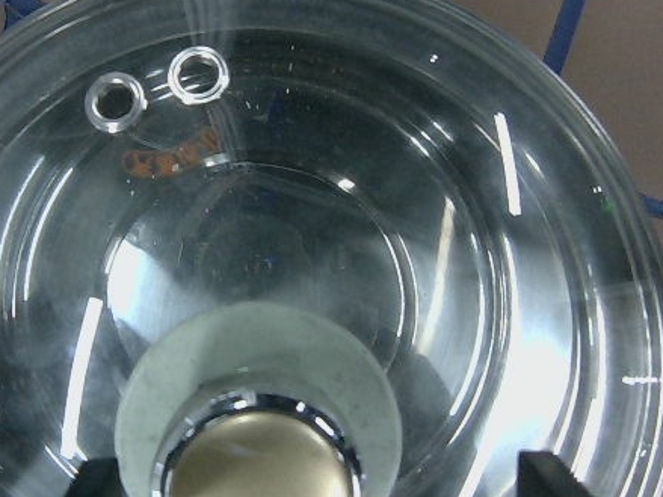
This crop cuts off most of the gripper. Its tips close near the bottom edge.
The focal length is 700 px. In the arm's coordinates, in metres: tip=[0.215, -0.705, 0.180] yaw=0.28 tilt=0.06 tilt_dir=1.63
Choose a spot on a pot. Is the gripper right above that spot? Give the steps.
Pot: at (218, 100)
Where the gripper would land: (314, 473)
Error right in the picture ≈ -0.023 m
Error up in the picture ≈ 0.092 m
Picture right, in the arm's axes = (cos(yaw), sin(yaw)) = (cos(0.28), sin(0.28)) = (0.961, 0.276)
Picture up, in the arm's axes = (-sin(yaw), cos(yaw)) = (-0.276, 0.961)
Move = error right × picture right + error up × picture up = -0.023 × (0.961, 0.276) + 0.092 × (-0.276, 0.961) = (-0.047, 0.082) m
Goal = tip + move = (0.215, -0.705) + (-0.047, 0.082) = (0.168, -0.623) m
Distance to move = √((-0.047)² + 0.082²) = 0.095 m
Lined up (within 0.02 m)? 0.095 ≥ 0.02, so no
